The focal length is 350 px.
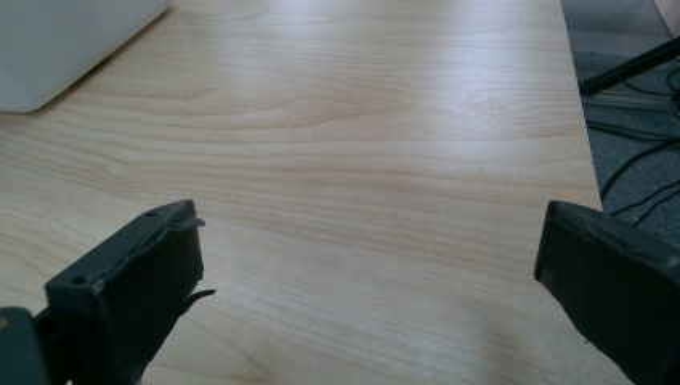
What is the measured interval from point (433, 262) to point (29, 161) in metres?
0.20

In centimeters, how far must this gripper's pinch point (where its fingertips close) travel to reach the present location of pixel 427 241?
3.0

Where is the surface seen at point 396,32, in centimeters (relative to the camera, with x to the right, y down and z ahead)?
(3.8, -10.5, 22.9)

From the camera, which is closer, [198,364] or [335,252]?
[198,364]

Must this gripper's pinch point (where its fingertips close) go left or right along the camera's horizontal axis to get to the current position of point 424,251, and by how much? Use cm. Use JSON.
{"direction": "right", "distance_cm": 2.2}

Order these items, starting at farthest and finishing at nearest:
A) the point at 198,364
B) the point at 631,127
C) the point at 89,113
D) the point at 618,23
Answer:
1. the point at 618,23
2. the point at 631,127
3. the point at 89,113
4. the point at 198,364

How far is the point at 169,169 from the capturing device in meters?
0.16

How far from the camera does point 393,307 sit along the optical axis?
0.11 meters

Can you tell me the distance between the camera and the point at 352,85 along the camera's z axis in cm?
19.5

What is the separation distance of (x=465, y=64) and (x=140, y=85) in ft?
0.65

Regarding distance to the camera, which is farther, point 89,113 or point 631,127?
point 631,127

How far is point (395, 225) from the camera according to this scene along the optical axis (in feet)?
0.44

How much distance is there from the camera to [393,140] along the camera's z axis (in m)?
0.16

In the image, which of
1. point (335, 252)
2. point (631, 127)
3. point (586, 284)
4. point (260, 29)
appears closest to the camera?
point (586, 284)

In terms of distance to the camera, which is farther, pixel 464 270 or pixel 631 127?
pixel 631 127

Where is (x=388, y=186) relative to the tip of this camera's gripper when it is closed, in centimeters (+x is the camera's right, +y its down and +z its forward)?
(1.2, -0.9, 3.4)

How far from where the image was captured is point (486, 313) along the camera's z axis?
0.11 metres

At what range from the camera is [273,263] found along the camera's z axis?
0.418 feet

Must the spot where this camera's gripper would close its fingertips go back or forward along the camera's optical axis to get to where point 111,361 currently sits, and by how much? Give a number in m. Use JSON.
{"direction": "back", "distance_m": 0.055}

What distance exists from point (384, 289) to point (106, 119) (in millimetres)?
181

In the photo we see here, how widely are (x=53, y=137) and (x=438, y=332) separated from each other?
217mm

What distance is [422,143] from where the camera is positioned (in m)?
0.16

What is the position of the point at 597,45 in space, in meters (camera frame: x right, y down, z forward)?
(0.923, -0.524, 1.237)

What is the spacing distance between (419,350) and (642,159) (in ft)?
3.65

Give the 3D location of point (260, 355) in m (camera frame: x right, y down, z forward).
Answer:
(-0.024, 0.050, 0.107)

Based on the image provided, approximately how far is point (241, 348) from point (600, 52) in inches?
61.04

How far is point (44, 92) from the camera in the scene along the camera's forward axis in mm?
200
